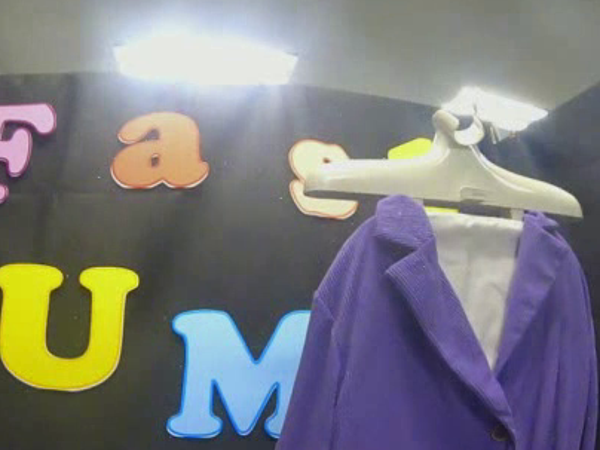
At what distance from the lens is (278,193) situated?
45.05 inches

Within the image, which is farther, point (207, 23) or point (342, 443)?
point (207, 23)

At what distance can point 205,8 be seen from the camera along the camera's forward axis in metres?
2.653

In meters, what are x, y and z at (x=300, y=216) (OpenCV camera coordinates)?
(0.003, -0.024, 1.133)

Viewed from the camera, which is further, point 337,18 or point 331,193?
point 337,18

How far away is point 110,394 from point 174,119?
30.18 inches

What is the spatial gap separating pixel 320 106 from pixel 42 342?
991mm

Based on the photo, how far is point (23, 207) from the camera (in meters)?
0.970

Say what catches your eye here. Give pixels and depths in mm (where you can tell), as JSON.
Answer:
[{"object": "purple jacket", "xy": [431, 421], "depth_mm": 451}, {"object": "hanger", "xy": [443, 180]}]

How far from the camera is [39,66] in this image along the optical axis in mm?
2936

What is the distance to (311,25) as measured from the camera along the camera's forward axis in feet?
9.624

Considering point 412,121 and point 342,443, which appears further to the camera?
point 412,121

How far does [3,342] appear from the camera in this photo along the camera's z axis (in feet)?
2.758

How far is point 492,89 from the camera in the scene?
147.73 inches

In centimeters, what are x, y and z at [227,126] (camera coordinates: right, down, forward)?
(-16.6, -28.2, 120.0)

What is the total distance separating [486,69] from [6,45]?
11.144ft

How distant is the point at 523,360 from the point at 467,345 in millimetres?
90

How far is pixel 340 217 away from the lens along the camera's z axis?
115.9 centimetres
